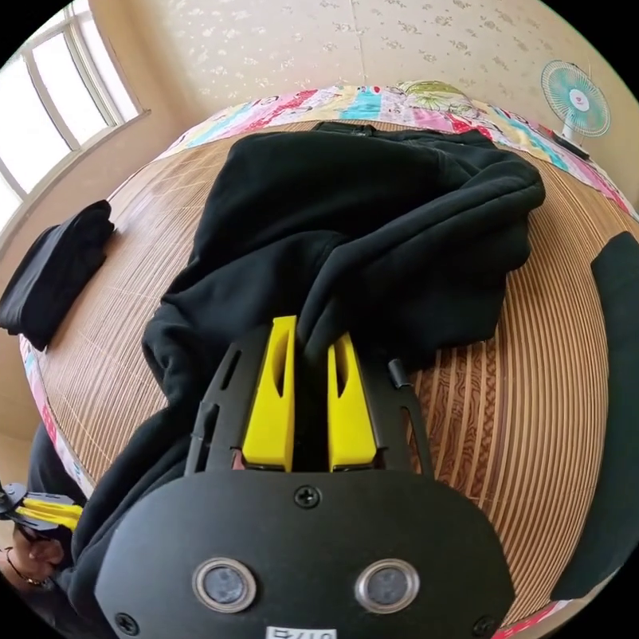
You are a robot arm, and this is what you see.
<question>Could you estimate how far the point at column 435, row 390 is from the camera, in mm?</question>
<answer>About 143 mm.</answer>
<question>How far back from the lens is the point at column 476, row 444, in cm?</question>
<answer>Estimated at 11.9 cm.</answer>
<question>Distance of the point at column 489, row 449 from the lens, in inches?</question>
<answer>Close to 4.5 in.</answer>
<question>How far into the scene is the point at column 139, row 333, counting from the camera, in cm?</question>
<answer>20.5 cm or so.</answer>
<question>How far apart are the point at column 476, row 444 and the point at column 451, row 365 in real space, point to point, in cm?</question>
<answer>Looks like 6.1 cm.</answer>
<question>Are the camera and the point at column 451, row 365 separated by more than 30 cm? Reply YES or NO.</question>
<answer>NO</answer>
